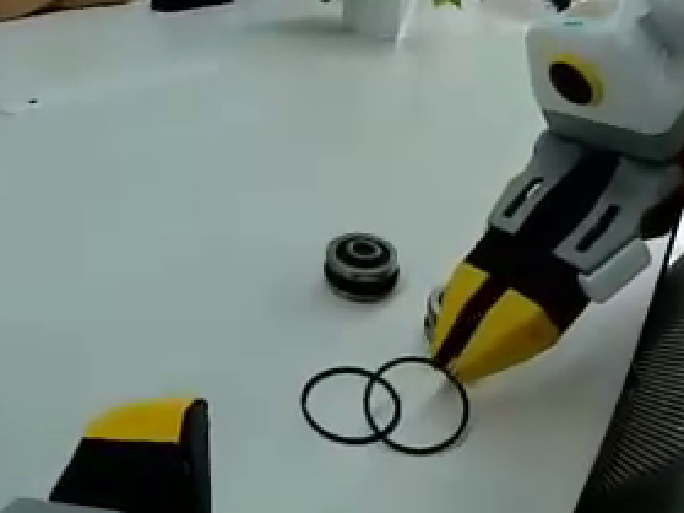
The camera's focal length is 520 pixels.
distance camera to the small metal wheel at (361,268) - 0.283 m
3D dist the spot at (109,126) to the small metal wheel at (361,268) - 0.316 m
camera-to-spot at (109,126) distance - 0.452 m
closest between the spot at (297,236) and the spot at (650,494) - the spot at (650,494)
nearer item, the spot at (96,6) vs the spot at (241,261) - the spot at (241,261)
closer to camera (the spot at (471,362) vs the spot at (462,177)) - the spot at (471,362)
